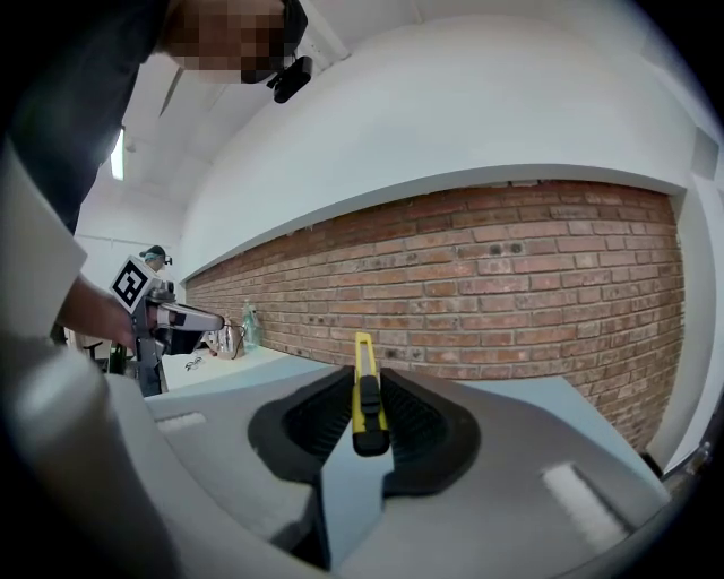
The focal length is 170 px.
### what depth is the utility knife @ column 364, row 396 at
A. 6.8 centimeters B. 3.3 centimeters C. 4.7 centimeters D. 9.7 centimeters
D.

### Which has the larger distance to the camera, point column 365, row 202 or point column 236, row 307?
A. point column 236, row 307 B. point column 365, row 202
A.

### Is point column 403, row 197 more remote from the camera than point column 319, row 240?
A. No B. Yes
A.

